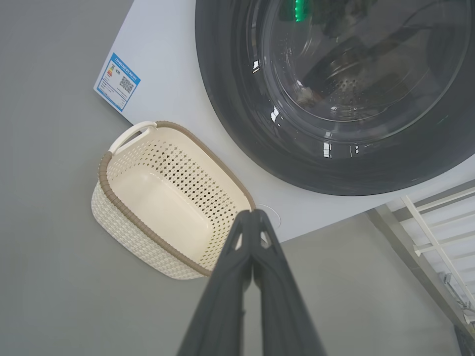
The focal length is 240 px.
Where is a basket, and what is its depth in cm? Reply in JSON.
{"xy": [169, 198], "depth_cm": 53.5}
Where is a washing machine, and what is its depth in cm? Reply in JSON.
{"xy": [352, 99], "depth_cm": 40.9}
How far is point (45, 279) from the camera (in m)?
0.326
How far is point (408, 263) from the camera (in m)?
1.497
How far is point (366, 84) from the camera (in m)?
0.390
